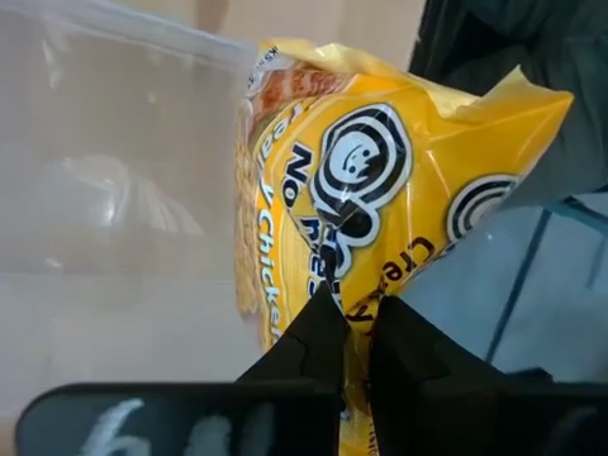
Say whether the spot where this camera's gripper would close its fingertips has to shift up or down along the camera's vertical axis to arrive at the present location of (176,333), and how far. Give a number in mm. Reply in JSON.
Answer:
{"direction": "down", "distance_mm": 44}

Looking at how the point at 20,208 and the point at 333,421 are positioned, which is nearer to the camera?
the point at 333,421

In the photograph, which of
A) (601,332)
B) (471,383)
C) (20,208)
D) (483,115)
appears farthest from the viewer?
(601,332)

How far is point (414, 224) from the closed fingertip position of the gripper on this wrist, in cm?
3.6

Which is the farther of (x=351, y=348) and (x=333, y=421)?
(x=351, y=348)

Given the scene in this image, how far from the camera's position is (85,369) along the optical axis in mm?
234

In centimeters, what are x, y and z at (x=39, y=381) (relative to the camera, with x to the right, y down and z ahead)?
(-14.4, 8.4, 22.6)

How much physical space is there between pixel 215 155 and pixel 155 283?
0.080 metres

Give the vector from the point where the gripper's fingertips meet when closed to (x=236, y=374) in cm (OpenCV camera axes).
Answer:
(-6.0, 8.0, 17.1)

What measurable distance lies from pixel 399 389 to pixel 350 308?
22 millimetres

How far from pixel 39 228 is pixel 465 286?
156.4 cm

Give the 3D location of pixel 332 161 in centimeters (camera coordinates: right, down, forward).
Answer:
(0.6, -1.5, 9.0)

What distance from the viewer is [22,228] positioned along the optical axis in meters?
0.196

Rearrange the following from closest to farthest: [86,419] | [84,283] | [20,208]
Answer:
[86,419] < [20,208] < [84,283]

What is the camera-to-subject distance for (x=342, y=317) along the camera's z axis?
0.272ft

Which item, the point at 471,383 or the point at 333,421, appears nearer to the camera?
the point at 333,421

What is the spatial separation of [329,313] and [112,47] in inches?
6.60

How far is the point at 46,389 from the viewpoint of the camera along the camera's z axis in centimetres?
22.9

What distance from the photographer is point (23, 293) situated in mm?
206

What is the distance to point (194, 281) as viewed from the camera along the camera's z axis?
0.796 ft

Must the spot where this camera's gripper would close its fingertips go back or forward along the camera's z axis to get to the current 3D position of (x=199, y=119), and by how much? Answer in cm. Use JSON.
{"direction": "forward", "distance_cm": 10.2}

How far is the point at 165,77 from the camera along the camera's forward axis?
0.198 metres

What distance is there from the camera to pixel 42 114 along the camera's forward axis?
18.3cm

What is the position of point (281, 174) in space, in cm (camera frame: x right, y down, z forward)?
(-0.5, -1.3, 10.3)

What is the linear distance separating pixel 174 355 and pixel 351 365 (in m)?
0.196

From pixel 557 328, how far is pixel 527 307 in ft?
1.206

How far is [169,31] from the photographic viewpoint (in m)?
0.192
